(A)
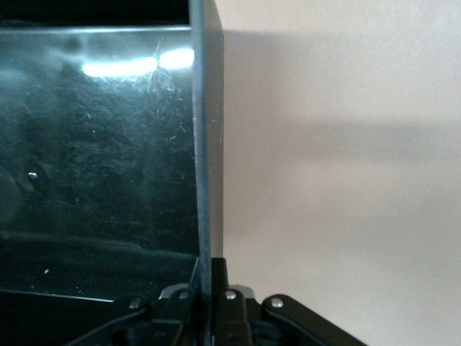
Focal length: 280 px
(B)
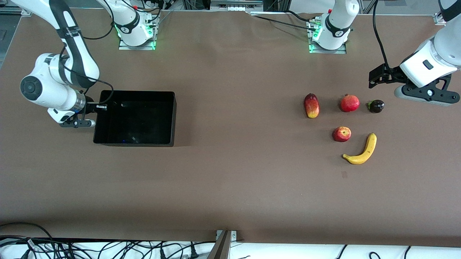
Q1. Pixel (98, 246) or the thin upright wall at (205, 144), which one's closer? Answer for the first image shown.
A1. The thin upright wall at (205, 144).

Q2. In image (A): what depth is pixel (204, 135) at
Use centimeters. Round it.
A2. Around 10 centimeters.

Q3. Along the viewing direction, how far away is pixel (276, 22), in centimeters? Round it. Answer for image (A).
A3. Around 19 centimeters.

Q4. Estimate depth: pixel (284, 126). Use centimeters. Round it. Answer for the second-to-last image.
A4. Around 22 centimeters.

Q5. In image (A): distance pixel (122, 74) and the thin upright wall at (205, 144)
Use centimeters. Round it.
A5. Around 14 centimeters.

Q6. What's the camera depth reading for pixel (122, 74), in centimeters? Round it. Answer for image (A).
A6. Around 20 centimeters.

